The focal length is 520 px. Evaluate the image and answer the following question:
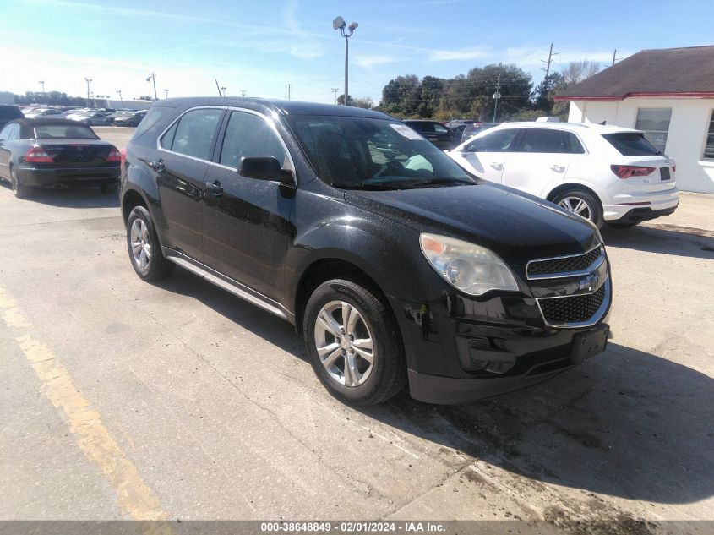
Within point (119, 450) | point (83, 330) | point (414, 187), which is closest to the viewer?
point (119, 450)

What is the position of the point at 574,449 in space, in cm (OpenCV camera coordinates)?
(122, 102, 289)

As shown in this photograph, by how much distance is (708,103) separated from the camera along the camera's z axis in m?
13.6

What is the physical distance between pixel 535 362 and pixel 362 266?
1042 millimetres

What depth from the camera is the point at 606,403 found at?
3363mm

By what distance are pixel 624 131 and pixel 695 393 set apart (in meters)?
5.55

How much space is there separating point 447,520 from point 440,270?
1178 mm

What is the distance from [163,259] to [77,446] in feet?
8.60

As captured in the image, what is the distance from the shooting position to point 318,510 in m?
2.37

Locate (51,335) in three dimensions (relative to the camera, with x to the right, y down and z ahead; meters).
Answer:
(-2.44, 0.55, 4.12)

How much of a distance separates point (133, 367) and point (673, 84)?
15879 millimetres

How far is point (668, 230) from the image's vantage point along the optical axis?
29.6ft

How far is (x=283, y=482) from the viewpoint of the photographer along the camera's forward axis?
8.36ft

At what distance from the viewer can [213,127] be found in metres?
4.30

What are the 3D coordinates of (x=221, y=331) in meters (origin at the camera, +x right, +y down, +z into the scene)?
(-1.12, 0.53, 4.29)

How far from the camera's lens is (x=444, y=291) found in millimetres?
2613

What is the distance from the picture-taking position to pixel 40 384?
3371 mm

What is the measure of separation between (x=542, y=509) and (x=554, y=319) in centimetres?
93

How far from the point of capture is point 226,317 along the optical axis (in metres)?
4.61

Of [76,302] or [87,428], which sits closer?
[87,428]

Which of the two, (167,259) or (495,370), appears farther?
(167,259)

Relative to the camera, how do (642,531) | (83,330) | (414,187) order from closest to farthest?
(642,531) → (414,187) → (83,330)
